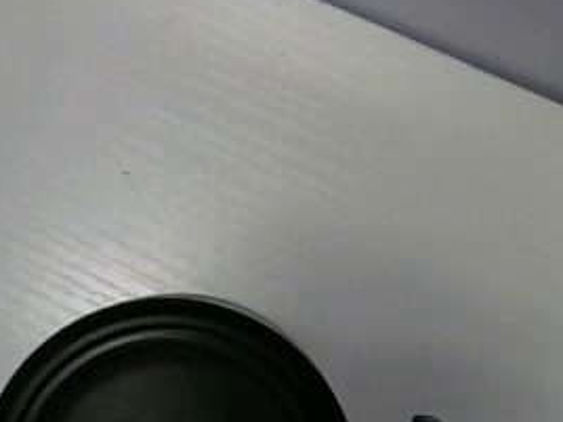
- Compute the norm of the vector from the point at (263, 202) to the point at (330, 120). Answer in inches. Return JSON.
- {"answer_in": 1.2}
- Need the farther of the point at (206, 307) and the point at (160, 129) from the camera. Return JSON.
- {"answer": "point at (160, 129)"}
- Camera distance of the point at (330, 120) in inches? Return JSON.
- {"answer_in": 9.4}
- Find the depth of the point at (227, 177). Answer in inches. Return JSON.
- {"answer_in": 9.3}
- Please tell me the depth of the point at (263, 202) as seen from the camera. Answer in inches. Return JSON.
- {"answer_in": 9.3}
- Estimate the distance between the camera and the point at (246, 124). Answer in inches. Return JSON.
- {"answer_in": 9.4}
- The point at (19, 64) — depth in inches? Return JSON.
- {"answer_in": 9.4}
